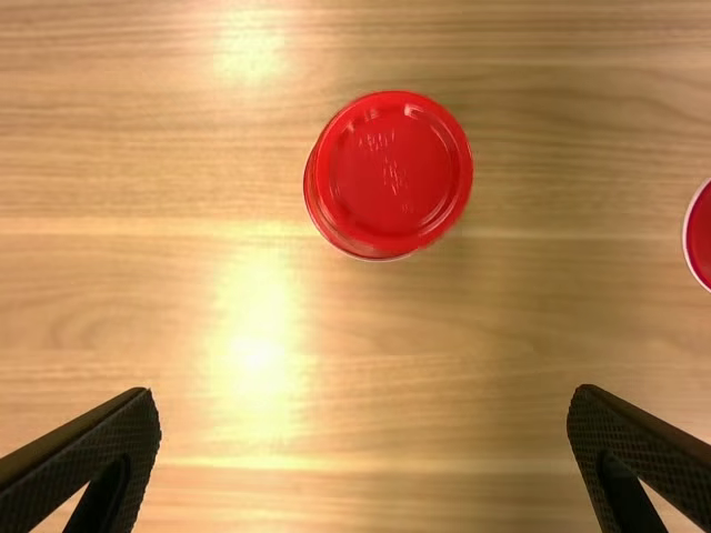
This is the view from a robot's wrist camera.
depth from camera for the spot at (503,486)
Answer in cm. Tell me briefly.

The camera sees the spot at (503,486) at a depth of 30.7 cm.

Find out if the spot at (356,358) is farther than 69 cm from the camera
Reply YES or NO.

NO.

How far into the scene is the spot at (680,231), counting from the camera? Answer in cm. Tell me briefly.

Relative to the camera, the spot at (680,231) sits at a depth of 28.2 cm.

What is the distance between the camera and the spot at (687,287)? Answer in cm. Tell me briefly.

Along the camera's viewing axis, the spot at (687,287) is 28.7 cm out.

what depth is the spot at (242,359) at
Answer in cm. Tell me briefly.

Measured from the camera, the spot at (242,359) is 29.1 cm away.

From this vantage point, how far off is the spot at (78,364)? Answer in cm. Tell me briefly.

In camera coordinates, the spot at (78,364) has a depth of 29.0 cm.

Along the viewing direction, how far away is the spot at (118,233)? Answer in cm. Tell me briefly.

The distance between the lens and the spot at (118,233) is 27.8 cm.

